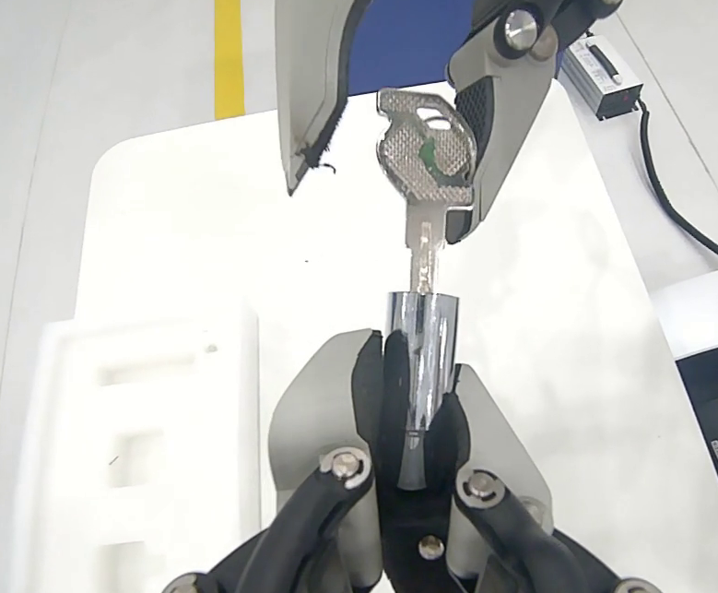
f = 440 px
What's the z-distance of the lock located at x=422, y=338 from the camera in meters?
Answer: 0.107
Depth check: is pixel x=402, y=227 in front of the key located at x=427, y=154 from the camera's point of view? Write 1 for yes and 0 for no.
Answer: 0
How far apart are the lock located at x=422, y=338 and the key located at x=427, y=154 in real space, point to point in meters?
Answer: 0.048
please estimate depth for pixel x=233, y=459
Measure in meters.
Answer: 0.364
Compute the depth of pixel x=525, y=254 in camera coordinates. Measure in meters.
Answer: 0.461
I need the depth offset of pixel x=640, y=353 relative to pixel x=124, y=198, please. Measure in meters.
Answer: -0.196
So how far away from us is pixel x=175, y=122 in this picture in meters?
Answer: 1.556
